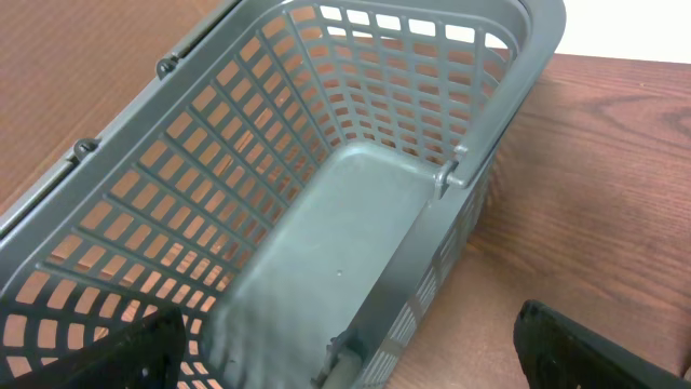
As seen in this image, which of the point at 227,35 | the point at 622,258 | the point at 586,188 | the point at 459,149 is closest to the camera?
the point at 459,149

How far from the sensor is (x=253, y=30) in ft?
1.17

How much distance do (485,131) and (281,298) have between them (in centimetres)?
36.1

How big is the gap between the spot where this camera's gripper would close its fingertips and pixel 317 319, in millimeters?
353

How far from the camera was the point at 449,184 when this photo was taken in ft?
0.56

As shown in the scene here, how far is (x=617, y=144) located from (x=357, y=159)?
338mm

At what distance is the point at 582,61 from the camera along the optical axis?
1.711 feet

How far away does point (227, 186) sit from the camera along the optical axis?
1.320 ft

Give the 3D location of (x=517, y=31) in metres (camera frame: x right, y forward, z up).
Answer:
(0.111, 0.229, 0.107)

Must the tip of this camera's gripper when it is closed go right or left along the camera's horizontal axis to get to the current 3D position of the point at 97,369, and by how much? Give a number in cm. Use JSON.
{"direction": "left", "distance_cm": 4.5}

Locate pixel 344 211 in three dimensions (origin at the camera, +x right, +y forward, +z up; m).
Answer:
(-0.005, 0.485, -0.022)

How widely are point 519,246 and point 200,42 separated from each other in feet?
1.35

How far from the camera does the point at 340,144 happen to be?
0.52 m

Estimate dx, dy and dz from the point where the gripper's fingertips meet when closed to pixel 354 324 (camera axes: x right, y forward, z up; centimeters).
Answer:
(0.4, 5.9, -2.3)

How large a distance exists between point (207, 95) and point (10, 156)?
239mm

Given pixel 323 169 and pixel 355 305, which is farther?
pixel 323 169

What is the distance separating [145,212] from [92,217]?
0.04 metres

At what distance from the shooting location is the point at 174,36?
0.47m

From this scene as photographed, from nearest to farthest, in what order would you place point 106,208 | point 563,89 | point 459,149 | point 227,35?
point 459,149 → point 106,208 → point 227,35 → point 563,89

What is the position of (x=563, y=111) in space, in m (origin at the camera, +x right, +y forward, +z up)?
(0.302, 0.489, 0.117)

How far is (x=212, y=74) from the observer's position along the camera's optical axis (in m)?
0.34

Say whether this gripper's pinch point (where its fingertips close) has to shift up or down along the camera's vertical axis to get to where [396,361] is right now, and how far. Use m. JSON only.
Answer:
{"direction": "down", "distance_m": 0.153}

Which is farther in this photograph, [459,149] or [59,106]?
[59,106]

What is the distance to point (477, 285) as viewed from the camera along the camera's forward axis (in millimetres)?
411

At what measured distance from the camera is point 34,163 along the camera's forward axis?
15.62 inches

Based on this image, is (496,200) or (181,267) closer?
(181,267)

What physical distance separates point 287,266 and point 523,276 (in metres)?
0.29
